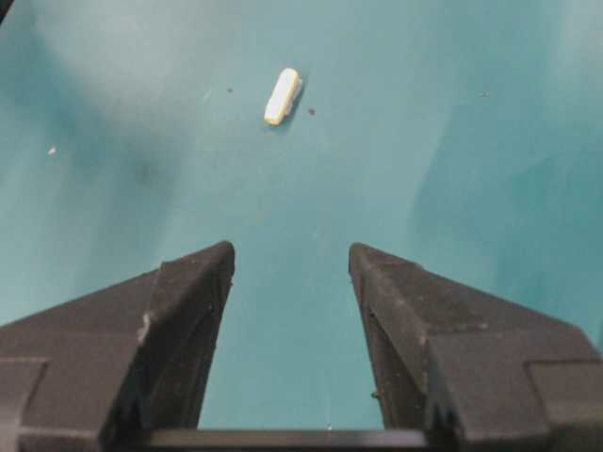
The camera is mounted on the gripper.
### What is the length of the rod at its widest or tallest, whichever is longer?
2.5 cm.

